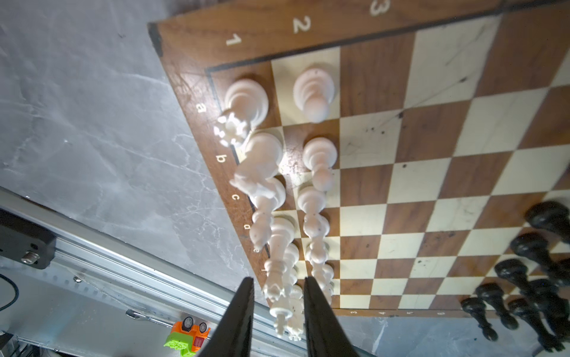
The TCP must translate sideways to align with the board @ (x=446, y=125), by 7.3 centimeters right.
The fingertips would come level with the board @ (x=446, y=125) after a forward move of 2.3 centimeters.
